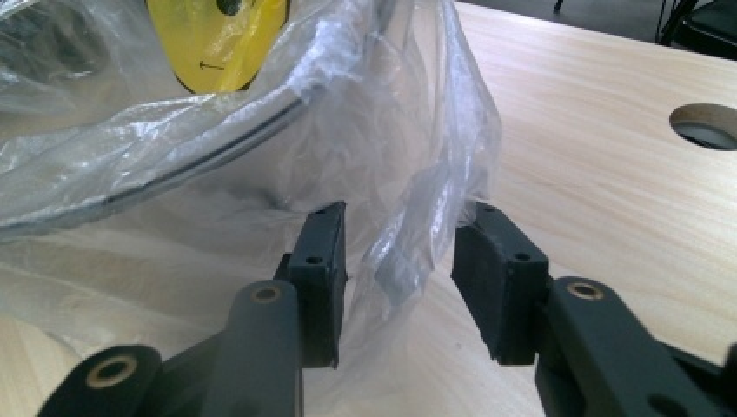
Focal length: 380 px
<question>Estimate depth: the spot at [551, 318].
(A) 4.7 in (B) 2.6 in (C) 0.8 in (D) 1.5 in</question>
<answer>(B)</answer>
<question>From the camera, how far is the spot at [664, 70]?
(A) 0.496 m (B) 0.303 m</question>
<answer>(B)</answer>
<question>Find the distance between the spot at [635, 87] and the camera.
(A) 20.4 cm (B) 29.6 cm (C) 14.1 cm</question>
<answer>(B)</answer>
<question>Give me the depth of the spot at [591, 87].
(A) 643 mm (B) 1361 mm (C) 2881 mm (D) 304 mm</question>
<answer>(D)</answer>
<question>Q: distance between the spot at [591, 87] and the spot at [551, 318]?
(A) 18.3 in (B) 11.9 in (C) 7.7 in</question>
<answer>(B)</answer>
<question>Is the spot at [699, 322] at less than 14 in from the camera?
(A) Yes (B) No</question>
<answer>(A)</answer>
